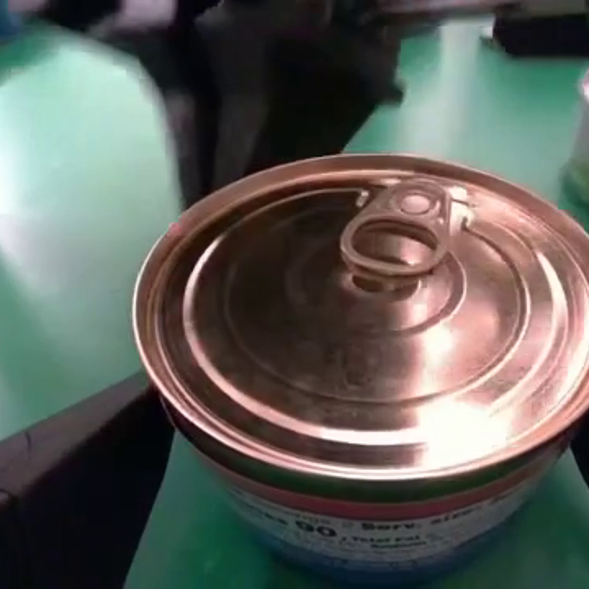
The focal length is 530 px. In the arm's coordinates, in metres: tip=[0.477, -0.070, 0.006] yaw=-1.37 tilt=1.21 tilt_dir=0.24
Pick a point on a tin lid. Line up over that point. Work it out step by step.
Tin lid: at (378, 310)
Going straight down, the gripper lands at: (375, 391)
Gap right in the picture ≈ 0.001 m
Gap up in the picture ≈ -0.005 m (measured in the arm's xy plane; from this camera angle, the point appears above the landing spot)
Picture right, in the arm's axes = (cos(yaw), sin(yaw)) = (cos(-1.37), sin(-1.37)) = (0.199, -0.980)
Picture up, in the arm's axes = (-sin(yaw), cos(yaw)) = (0.980, 0.199)
Move = gap right · picture right + gap up · picture up = 0.001 · (0.199, -0.980) + (-0.005) · (0.980, 0.199) = (-0.005, -0.002) m
Target = tip + move = (0.477, -0.070) + (-0.005, -0.002) = (0.472, -0.072) m
Distance to move = √((-0.005)² + (-0.002)²) = 0.005 m
Lined up already (within 0.02 m)? 0.005 < 0.02, so yes
